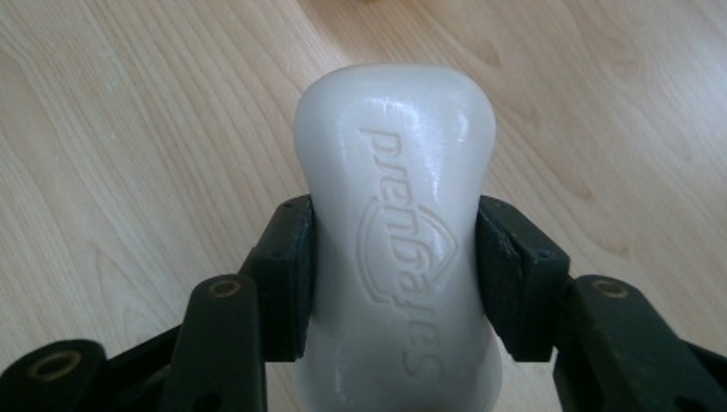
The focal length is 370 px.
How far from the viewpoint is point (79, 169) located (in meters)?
0.185

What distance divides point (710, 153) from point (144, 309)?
293 mm

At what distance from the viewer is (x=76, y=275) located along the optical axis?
0.179 metres

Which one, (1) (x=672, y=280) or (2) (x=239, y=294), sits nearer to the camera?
(2) (x=239, y=294)

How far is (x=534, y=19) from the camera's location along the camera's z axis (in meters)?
0.197

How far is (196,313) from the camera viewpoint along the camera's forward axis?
6.1cm

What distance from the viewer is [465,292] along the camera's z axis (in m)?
0.082

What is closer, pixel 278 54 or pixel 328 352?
pixel 328 352

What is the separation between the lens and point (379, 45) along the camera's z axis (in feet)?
0.638

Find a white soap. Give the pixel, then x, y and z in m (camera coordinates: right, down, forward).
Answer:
[396, 230], at (0.007, 0.005, 0.079)

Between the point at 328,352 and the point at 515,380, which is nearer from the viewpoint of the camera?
the point at 328,352

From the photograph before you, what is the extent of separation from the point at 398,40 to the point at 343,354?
0.167 m

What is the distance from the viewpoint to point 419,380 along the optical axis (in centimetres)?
7.8

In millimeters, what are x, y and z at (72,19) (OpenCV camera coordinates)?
(-152, -98, 195)

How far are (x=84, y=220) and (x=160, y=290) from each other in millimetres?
52

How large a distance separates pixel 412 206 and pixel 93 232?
176 millimetres

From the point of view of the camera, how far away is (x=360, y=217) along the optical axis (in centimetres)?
8.0

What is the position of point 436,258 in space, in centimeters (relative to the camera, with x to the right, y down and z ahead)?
(1.6, 1.1, 8.0)
